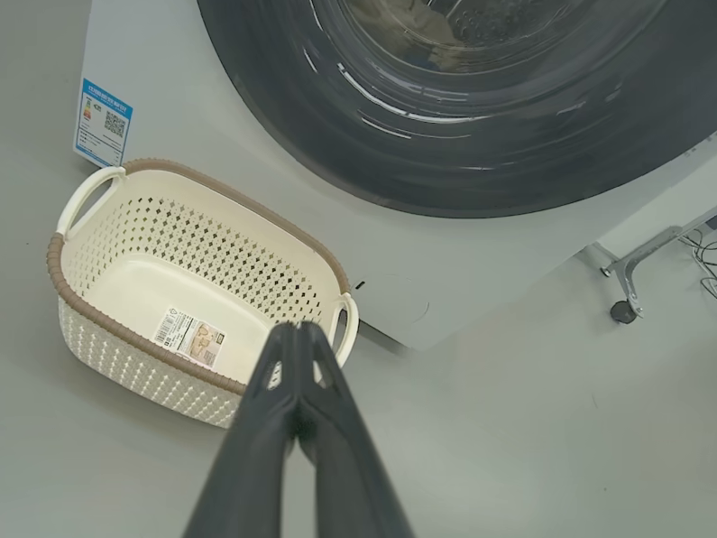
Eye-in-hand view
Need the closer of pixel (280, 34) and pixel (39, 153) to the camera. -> Pixel (280, 34) is in front.
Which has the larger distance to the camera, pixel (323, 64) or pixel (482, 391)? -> Pixel (482, 391), by depth.
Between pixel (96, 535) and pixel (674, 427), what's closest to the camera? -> Pixel (96, 535), I think.
